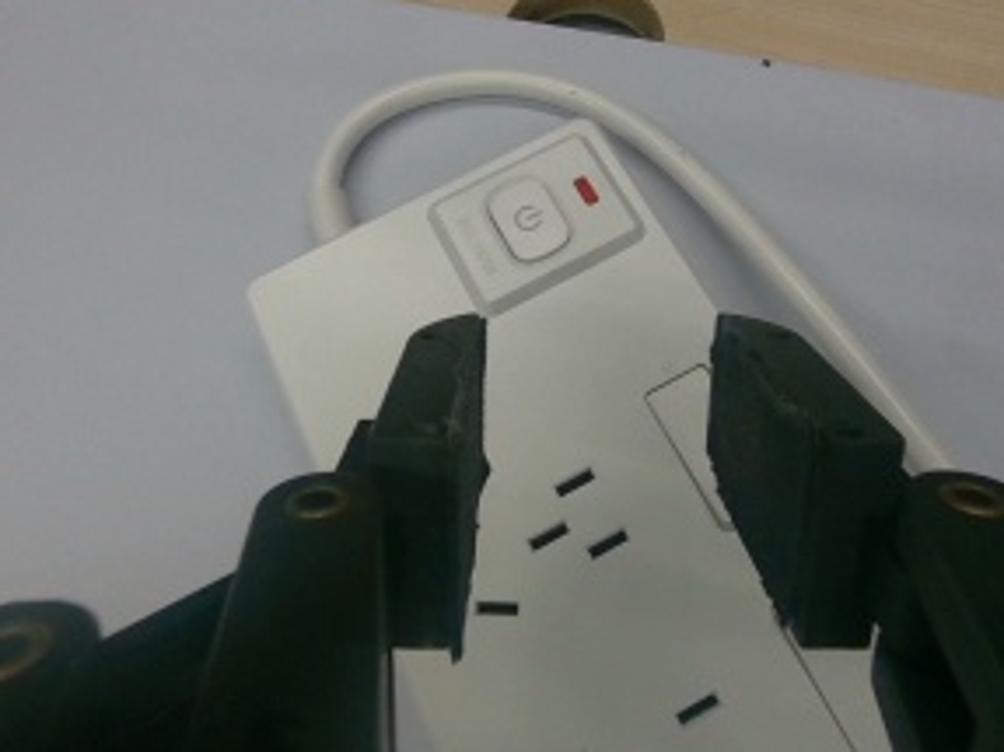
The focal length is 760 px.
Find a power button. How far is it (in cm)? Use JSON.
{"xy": [526, 225], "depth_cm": 15.8}
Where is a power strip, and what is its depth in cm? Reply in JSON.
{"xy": [355, 323], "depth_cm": 15.6}
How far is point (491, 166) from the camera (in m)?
0.166
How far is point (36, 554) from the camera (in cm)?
17.1
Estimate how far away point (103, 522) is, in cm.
17.2
